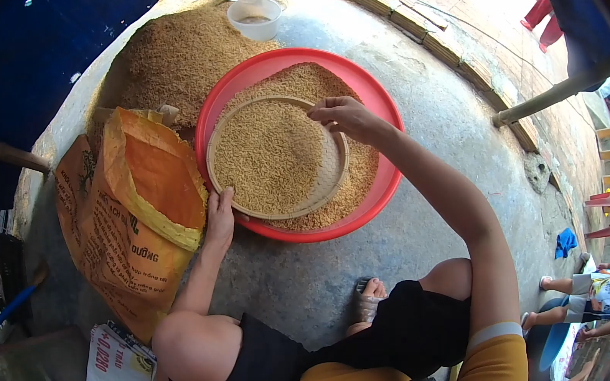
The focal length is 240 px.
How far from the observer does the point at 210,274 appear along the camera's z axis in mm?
349

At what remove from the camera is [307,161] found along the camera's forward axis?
0.444 m

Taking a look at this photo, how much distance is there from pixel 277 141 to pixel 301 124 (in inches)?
2.40

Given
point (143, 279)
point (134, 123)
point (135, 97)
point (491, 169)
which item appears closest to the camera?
point (143, 279)

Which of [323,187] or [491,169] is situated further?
[491,169]

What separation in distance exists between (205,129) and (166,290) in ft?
1.198

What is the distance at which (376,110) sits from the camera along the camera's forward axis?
54.9 cm

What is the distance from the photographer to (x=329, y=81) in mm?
570

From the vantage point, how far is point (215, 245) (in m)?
0.352

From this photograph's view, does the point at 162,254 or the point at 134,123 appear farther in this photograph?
the point at 134,123

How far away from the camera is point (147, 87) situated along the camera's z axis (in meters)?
0.487

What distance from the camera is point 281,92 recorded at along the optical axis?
1.743 ft

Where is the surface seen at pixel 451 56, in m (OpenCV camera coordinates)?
(0.590, -0.547, 0.698)

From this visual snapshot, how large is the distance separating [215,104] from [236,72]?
0.089 m

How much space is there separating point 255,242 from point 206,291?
231mm

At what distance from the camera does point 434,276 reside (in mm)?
266

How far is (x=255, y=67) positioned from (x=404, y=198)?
0.531 meters

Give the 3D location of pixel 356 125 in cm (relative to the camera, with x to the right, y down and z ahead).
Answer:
(7.5, -9.6, 33.3)

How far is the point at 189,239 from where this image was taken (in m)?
0.359

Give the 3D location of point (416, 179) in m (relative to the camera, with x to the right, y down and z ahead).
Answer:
(0.158, -0.017, 0.306)

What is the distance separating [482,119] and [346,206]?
0.712m

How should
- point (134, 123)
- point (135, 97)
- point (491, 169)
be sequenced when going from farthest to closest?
point (491, 169)
point (135, 97)
point (134, 123)

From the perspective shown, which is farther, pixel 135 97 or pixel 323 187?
pixel 135 97
